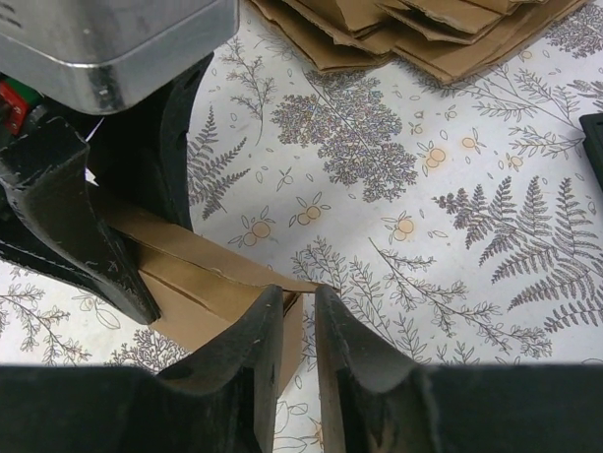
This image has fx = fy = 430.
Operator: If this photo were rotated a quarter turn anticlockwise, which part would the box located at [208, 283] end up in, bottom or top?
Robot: Bottom.
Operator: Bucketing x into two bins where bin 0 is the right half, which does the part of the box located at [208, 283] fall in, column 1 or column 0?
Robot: Column 1.
